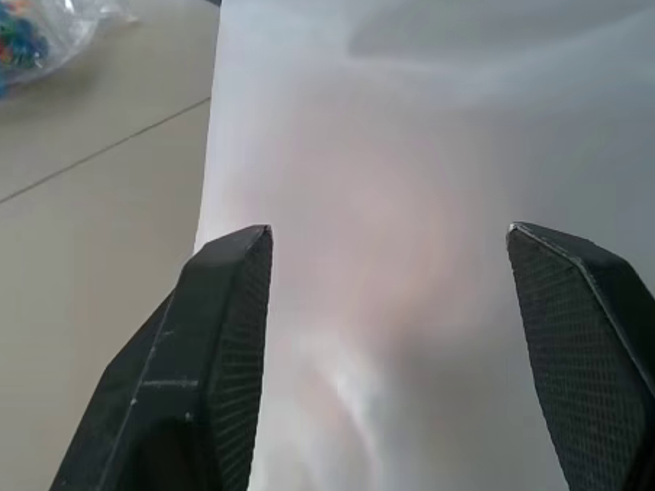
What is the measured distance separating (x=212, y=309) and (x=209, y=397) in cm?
1.2

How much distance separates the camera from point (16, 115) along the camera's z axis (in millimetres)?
360

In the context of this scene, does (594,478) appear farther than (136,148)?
No

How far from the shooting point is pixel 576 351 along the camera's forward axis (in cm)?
7.4

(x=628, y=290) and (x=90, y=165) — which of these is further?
(x=90, y=165)

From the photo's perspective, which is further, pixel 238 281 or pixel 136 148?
pixel 136 148

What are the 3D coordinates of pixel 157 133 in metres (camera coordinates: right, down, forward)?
(-0.124, -0.082, 0.410)

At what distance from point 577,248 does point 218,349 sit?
0.052m

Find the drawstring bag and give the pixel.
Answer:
[454,148]

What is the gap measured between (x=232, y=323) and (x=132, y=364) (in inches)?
0.48

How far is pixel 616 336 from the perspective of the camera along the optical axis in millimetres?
64

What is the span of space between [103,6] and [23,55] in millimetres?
133

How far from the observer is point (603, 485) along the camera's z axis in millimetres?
68

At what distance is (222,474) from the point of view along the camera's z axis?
6.5 cm

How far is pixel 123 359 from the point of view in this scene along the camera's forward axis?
66mm

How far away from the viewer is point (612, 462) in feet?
0.216

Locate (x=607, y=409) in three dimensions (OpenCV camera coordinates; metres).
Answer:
(0.033, 0.019, 0.066)

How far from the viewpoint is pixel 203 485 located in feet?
0.210
